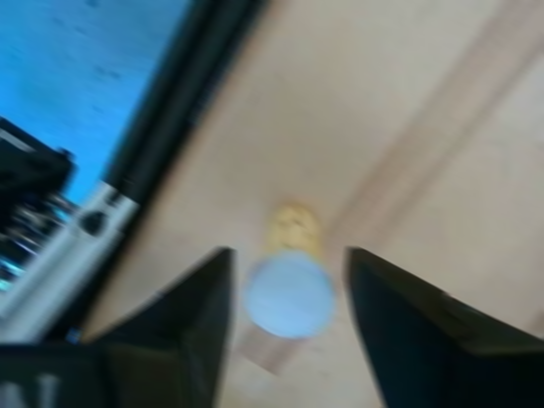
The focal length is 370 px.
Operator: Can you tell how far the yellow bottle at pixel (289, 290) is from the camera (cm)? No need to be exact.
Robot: 11
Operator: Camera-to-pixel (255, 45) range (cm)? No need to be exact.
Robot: 15
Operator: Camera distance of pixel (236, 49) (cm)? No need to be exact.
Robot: 15
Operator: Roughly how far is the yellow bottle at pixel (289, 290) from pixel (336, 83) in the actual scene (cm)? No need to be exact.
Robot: 9
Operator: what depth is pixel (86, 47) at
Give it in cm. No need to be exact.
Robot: 96
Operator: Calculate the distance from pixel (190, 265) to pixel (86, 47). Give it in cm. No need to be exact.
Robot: 102
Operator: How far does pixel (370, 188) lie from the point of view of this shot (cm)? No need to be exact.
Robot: 16
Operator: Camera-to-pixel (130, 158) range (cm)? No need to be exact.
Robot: 16
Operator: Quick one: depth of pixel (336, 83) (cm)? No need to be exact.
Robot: 15
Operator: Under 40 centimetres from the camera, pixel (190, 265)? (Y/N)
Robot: Y.
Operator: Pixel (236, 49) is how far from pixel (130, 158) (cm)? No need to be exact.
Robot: 6
